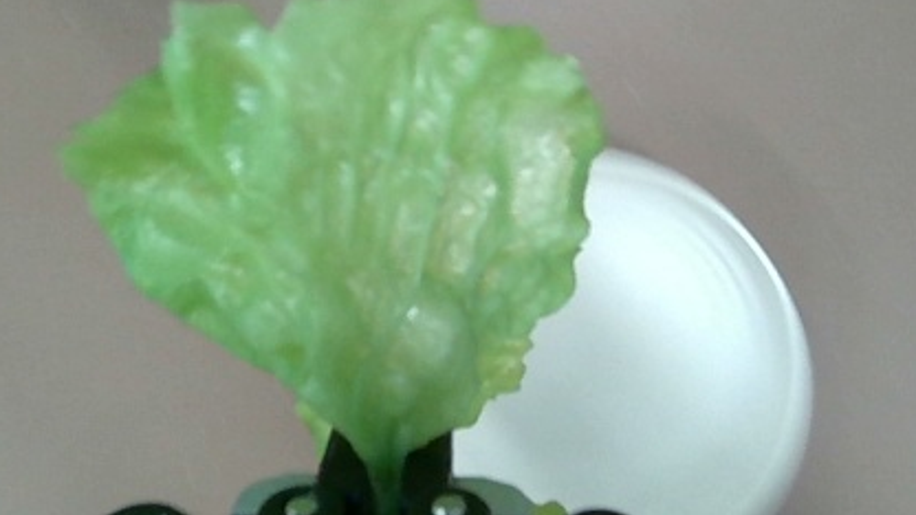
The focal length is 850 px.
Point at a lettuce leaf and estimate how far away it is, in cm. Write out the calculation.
Location: (342, 185)
Endpoints: (171, 23), (533, 321)
Size in the image = √((533 − 171)² + (321 − 23)²) = 469 px
True size ≈ 8.0 cm
Depth = focal length × true size / size in the image = 850 × 8.0 / 469 = 14.5 cm
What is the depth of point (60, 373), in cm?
43.1
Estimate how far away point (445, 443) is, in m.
0.14
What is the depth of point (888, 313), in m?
0.38
